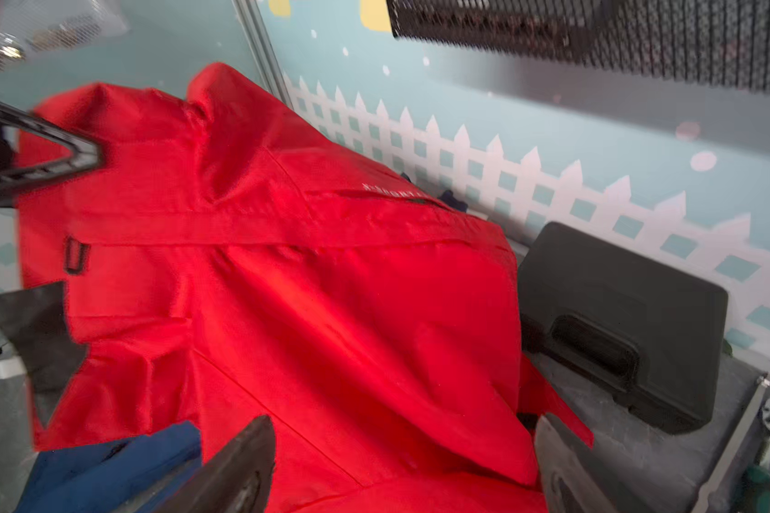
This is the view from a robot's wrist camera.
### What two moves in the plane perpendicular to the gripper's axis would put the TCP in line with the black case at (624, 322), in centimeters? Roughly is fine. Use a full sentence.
Aligning the claw with the black case at (624, 322) in the gripper's frame takes 26 centimeters to the right and 14 centimeters down.

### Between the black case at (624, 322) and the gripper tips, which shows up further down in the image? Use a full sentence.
In the image, the gripper tips appear further down.

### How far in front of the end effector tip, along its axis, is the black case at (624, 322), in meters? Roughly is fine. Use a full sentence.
Along the tool axis, the black case at (624, 322) sits beyond the tool tip by 0.24 meters.

